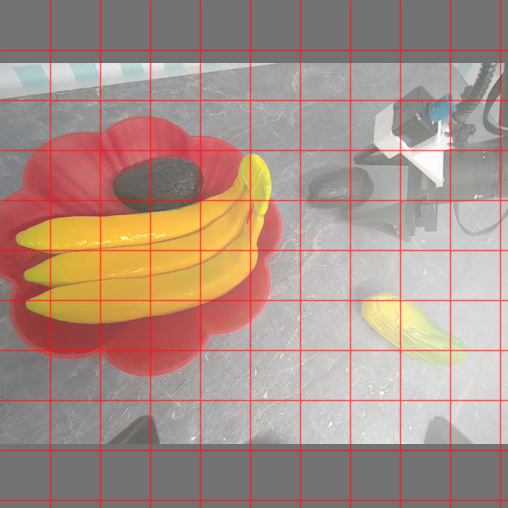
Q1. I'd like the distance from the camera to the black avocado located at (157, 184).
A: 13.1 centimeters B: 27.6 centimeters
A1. B

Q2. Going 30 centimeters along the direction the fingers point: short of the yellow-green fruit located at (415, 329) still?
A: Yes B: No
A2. B

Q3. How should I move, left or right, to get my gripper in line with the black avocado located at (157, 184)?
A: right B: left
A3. B

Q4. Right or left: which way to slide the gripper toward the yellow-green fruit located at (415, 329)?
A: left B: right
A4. B

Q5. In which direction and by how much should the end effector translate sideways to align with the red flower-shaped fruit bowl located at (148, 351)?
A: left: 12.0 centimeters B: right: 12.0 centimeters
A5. A

